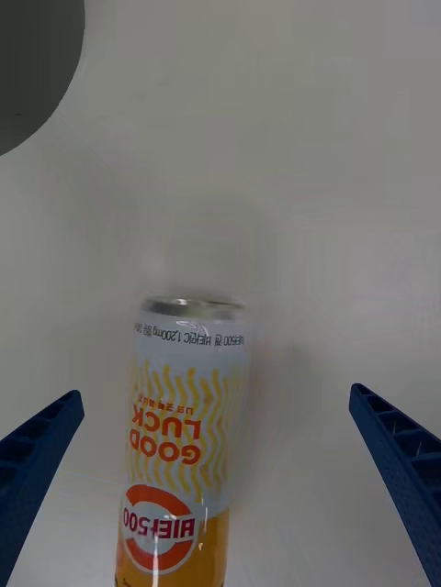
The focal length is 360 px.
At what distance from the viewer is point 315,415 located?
17.9cm

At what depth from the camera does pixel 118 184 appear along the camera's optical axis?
18.8 cm

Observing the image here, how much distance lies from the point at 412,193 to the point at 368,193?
0.065 feet

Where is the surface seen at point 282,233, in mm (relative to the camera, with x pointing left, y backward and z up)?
(-31, -180, 31)

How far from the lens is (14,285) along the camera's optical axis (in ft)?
0.640

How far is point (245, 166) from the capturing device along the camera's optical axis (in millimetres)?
181

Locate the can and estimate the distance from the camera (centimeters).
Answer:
(185, 441), 14.2 centimeters

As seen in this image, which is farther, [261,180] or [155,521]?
[261,180]

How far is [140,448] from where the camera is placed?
14.6 cm

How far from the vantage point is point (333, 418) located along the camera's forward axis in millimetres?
178

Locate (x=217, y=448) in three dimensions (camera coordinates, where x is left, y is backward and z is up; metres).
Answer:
(0.001, -0.147, -0.063)

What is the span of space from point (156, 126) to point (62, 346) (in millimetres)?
126

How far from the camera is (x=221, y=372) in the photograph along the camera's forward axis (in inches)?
5.70

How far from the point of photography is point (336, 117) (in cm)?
17.6

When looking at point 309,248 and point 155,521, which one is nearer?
point 155,521

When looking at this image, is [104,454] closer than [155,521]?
No

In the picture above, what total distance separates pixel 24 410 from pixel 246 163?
17.7 cm

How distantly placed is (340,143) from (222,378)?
12.6 centimetres
